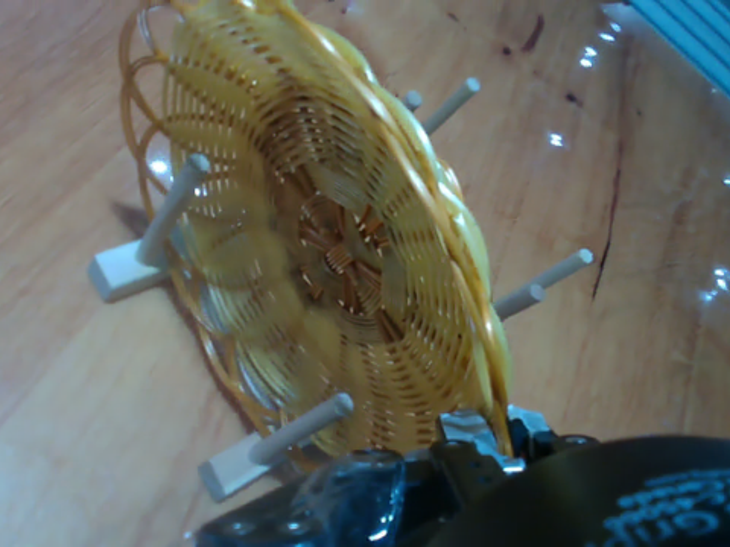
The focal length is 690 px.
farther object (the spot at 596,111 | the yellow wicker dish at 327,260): The spot at 596,111
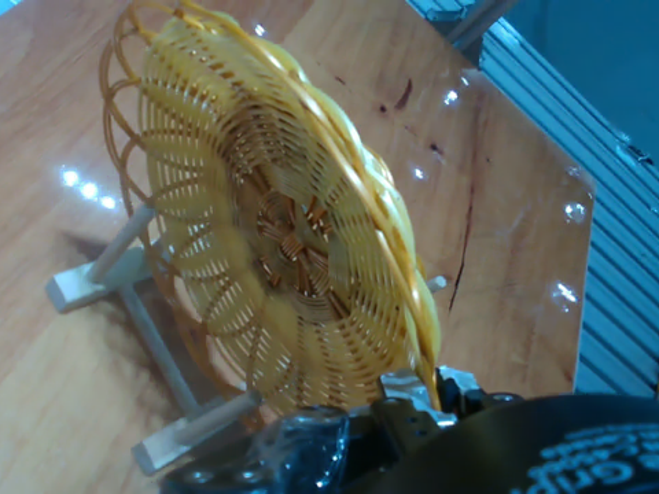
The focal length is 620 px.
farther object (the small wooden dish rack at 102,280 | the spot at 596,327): The spot at 596,327
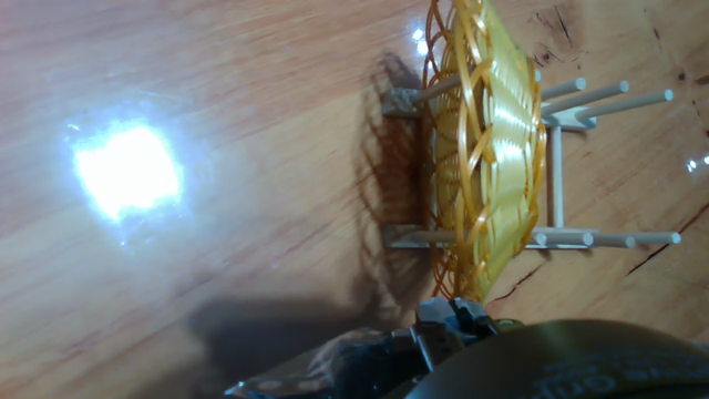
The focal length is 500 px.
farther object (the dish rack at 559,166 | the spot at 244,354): The dish rack at 559,166
